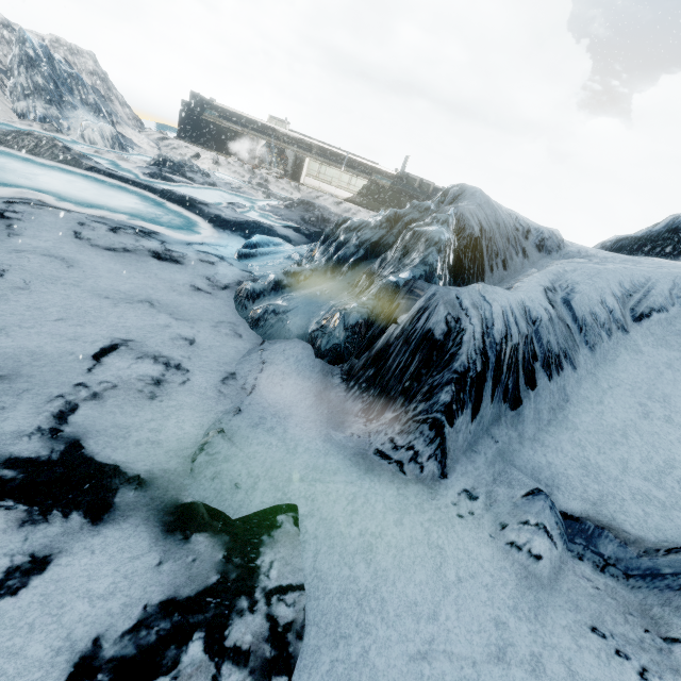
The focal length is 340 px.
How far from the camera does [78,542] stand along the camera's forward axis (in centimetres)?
347

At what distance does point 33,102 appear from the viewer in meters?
23.3

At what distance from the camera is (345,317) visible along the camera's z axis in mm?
7250

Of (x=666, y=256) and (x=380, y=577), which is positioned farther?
(x=666, y=256)

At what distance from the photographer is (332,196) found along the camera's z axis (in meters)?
36.8

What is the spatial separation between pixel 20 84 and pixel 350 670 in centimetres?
3614

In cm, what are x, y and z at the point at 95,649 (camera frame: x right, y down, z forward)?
(-205, 259, 285)

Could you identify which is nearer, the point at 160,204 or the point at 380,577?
the point at 380,577

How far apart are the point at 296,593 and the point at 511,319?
4.64 m

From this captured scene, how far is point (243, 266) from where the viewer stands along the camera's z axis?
41.2 ft

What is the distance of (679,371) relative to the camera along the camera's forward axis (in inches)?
238

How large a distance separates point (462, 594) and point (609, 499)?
2.32 metres

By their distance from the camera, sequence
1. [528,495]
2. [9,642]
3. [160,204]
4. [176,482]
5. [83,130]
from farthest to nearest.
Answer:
[83,130]
[160,204]
[176,482]
[528,495]
[9,642]

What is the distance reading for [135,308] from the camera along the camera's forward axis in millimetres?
8031

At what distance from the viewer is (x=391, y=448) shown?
5.03 metres

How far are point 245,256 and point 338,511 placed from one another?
11208 millimetres

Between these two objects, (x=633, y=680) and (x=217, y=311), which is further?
(x=217, y=311)

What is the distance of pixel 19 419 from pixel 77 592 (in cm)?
257

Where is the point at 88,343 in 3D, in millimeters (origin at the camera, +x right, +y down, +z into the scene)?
(-4738, 50, 6410)

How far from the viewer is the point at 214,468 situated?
4.80 meters

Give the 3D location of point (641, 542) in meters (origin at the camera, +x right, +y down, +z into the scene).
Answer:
(3.29, 2.21, 3.73)

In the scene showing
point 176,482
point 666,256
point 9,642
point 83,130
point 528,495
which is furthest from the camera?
point 83,130

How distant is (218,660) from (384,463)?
2.77 metres
